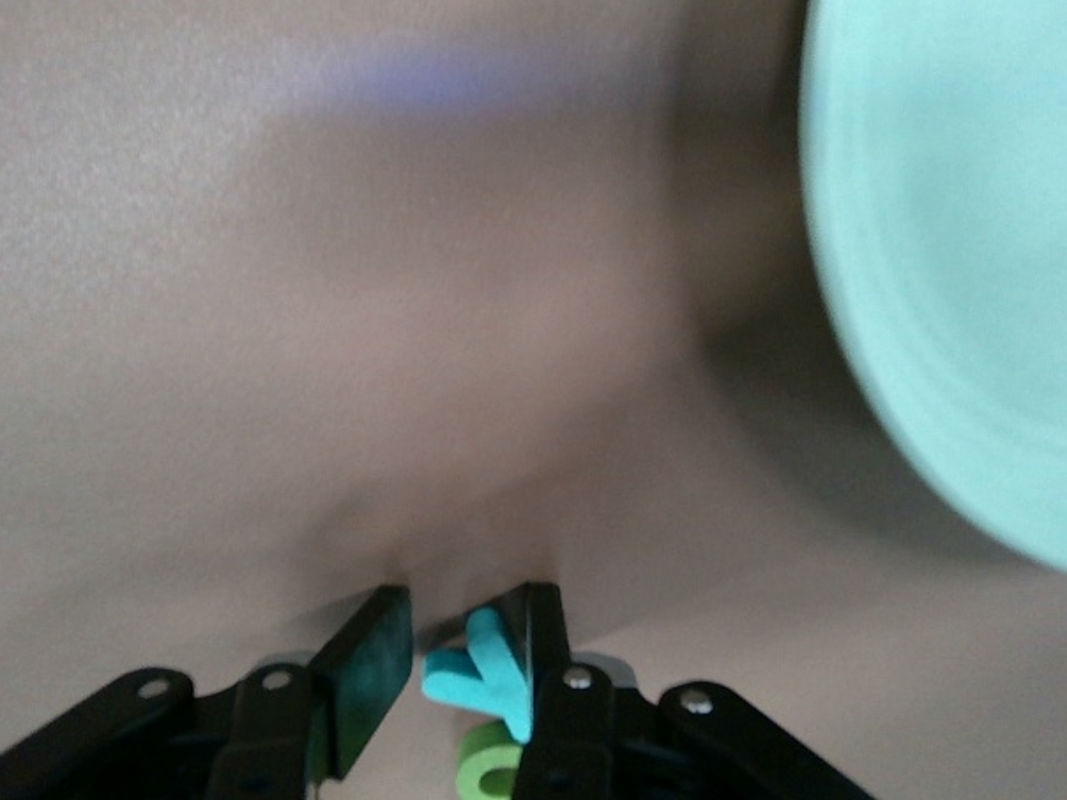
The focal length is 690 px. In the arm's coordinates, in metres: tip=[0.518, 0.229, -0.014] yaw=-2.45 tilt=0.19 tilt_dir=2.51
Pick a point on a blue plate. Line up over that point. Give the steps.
Blue plate: at (935, 115)
Going straight down, the gripper lands at: (464, 627)
Error right in the picture ≈ 0.087 m
Error up in the picture ≈ 0.114 m
Picture right, in the arm's axes = (cos(yaw), sin(yaw)) = (cos(-2.45), sin(-2.45)) = (-0.770, -0.638)
Picture up, in the arm's axes = (-sin(yaw), cos(yaw)) = (0.638, -0.770)
Move = error right × picture right + error up × picture up = 0.087 × (-0.770, -0.638) + 0.114 × (0.638, -0.770) = (0.006, -0.143) m
Target = tip + move = (0.518, 0.229) + (0.006, -0.143) = (0.524, 0.086) m
Distance to move = √(0.006² + (-0.143)²) = 0.143 m
Lined up to begin with (within 0.02 m)? 0.143 ≥ 0.02, so no
